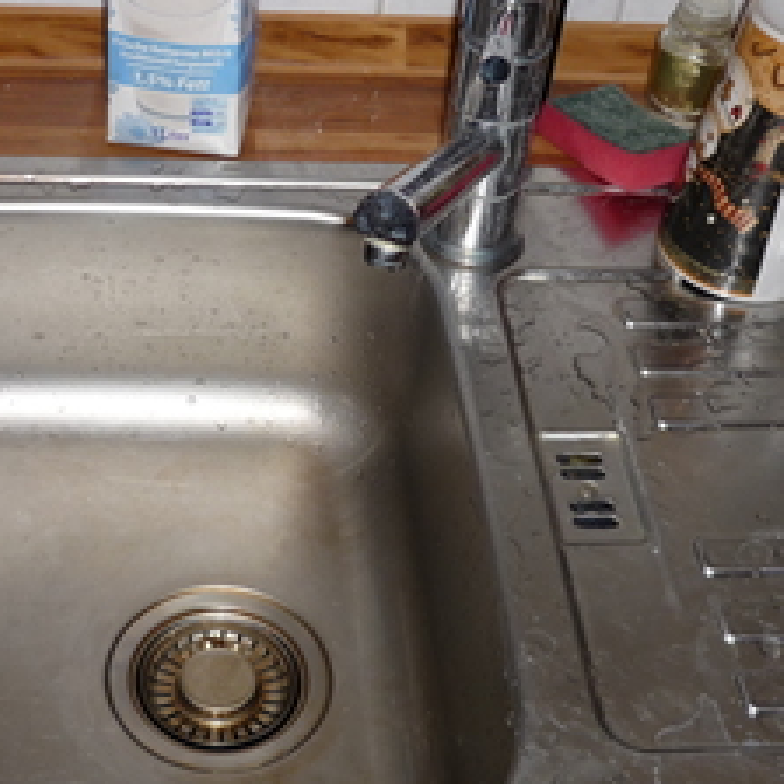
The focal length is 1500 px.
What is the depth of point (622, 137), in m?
0.867
